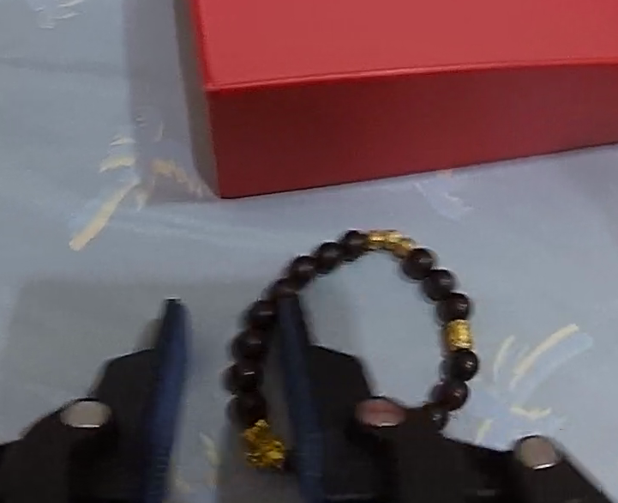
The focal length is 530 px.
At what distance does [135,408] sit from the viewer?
80 mm

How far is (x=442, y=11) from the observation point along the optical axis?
19.6 centimetres

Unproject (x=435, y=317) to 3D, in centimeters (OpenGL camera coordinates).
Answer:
(3.4, -1.8, -13.7)

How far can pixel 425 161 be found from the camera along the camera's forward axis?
0.500 feet

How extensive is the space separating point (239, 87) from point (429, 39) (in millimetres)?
111

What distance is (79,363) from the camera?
0.396 ft

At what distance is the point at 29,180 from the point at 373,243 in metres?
0.106

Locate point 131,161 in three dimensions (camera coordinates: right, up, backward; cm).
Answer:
(-5.5, 2.7, -15.4)

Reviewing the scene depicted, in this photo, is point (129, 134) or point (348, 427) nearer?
point (348, 427)

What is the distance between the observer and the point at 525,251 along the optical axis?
0.149m

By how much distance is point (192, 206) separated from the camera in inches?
5.82

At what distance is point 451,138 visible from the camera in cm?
14.4

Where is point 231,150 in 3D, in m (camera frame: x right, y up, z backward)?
(-0.019, 0.025, -0.128)

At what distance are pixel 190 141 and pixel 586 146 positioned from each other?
5.45 inches

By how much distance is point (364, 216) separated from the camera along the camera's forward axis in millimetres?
151

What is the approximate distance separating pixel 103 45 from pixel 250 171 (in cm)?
9.7

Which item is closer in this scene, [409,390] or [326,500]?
[326,500]

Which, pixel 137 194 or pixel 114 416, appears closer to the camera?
pixel 114 416

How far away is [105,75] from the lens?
174 mm

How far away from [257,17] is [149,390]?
151 millimetres

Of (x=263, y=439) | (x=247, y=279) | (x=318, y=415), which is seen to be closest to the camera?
(x=318, y=415)

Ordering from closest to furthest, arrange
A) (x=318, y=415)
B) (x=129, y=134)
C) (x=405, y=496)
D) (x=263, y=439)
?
(x=405, y=496) < (x=318, y=415) < (x=263, y=439) < (x=129, y=134)

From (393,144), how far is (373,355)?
0.056 metres
